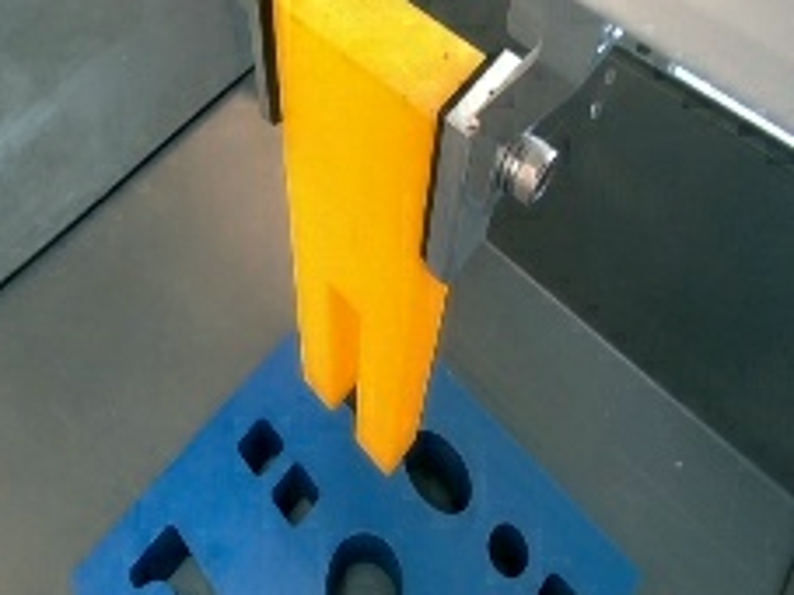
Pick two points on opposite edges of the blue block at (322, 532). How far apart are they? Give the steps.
Real size ≈ 27.8 cm
Edge pixels: (113, 532), (596, 532)
Size in pixels = 596 - 113 = 483 px
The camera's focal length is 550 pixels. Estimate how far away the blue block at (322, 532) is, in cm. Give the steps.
Distance = focal length · real size / size in pixels = 550 · 27.8 / 483 = 31.7 cm
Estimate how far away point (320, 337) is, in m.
0.207
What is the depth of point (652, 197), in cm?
35.3
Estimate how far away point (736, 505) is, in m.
0.360
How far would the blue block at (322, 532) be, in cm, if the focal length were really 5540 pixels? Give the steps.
Distance = focal length · real size / size in pixels = 5540 · 27.8 / 483 = 318.9 cm
